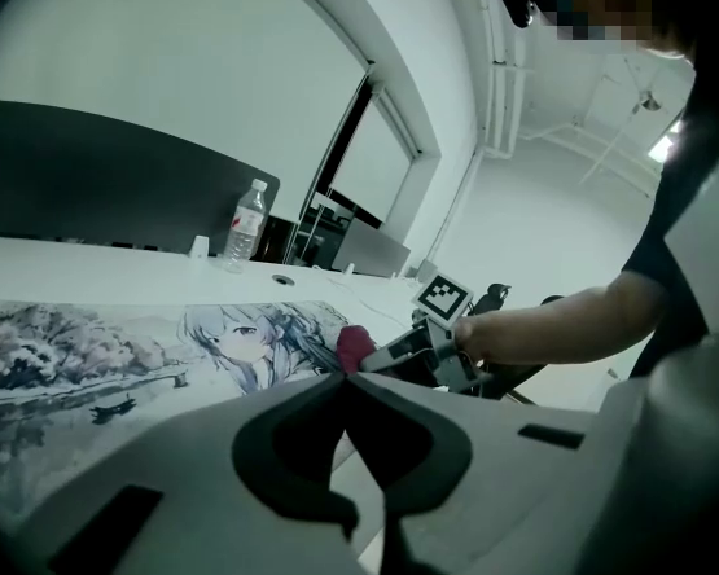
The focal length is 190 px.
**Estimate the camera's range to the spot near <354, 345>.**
0.30 metres

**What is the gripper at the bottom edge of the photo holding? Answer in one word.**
Nothing

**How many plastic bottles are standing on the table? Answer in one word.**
One

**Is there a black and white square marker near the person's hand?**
Yes, a black and white square marker is mounted near the person's hand.

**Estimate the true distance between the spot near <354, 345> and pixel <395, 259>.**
1.07 metres

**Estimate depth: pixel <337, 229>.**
1.20 metres

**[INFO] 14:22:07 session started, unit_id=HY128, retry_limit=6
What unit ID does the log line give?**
The log line gives the unit ID as HY128.

